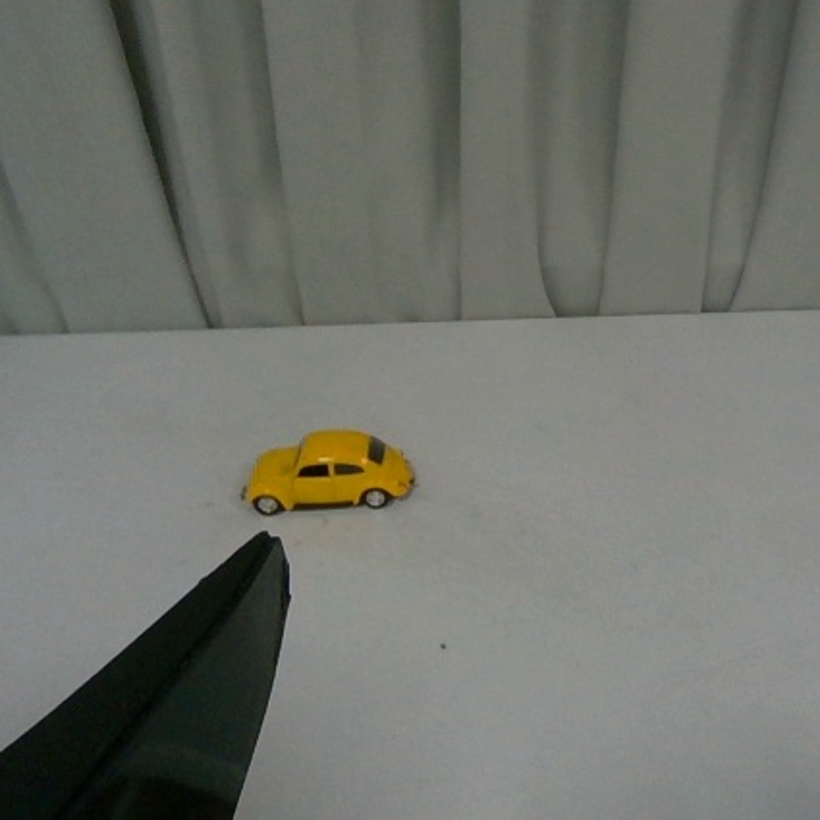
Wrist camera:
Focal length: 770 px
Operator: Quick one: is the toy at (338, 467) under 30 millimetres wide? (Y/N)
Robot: N
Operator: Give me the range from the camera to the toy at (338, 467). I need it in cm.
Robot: 46.0
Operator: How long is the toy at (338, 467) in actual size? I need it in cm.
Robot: 9.7
